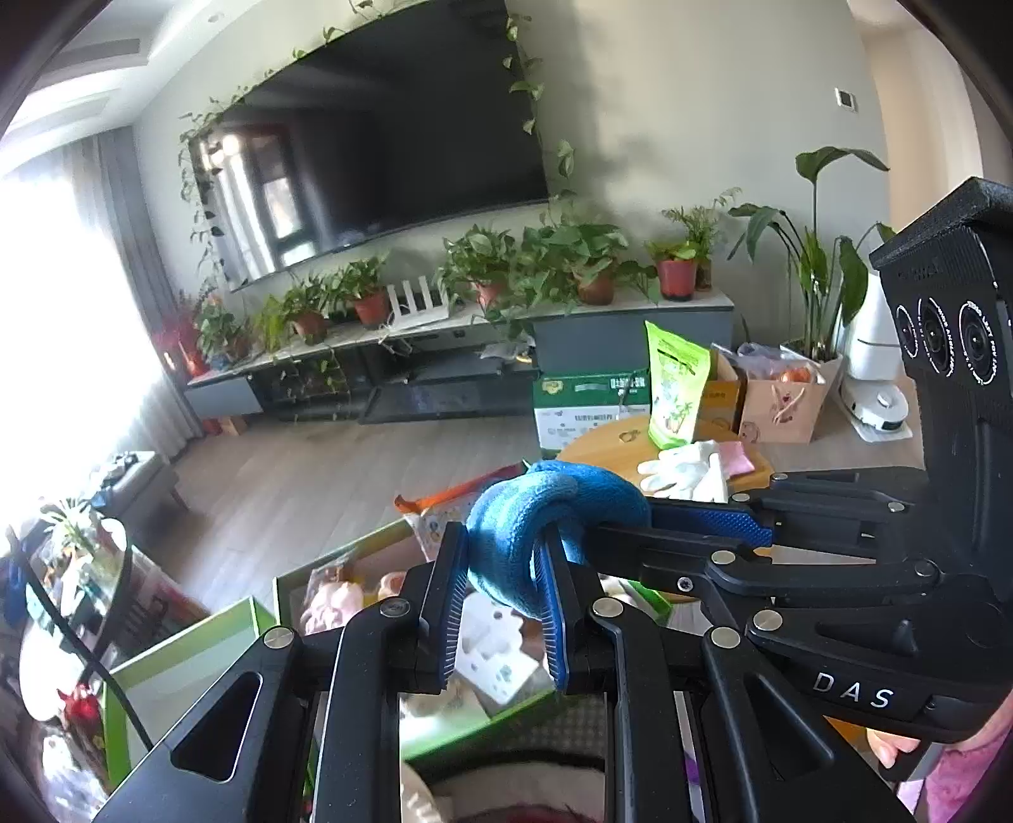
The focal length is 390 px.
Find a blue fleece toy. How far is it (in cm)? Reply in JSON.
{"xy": [571, 496], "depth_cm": 11.2}
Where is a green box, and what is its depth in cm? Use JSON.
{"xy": [571, 404], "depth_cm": 110.7}
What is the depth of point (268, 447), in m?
1.718
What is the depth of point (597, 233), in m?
1.027
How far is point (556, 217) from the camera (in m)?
1.219
